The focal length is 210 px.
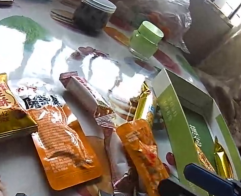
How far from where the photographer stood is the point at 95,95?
0.217 metres

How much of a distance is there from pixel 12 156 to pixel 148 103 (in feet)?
0.551

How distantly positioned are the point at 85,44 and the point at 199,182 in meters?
0.258

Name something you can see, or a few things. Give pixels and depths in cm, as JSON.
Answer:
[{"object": "brown bar", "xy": [89, 96], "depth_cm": 21.3}, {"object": "gold peanut packet", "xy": [5, 109], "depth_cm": 14.1}]

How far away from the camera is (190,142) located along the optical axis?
0.238 meters

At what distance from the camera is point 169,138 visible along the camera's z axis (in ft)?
0.887

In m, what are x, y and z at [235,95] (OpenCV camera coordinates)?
(0.479, -0.040, 0.763)

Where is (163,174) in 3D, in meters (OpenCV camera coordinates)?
(0.045, 0.070, 0.189)

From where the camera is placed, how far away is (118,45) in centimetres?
39.7

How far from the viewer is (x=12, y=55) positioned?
221mm

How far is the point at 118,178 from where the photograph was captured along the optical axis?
16.8 cm

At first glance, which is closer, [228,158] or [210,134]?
[228,158]

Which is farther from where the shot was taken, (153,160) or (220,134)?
(220,134)

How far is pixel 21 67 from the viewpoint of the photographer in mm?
215

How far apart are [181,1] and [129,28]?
0.567ft

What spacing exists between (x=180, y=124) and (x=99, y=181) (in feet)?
0.451

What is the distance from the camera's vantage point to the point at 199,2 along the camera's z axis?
0.702m

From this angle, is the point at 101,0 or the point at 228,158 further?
the point at 101,0
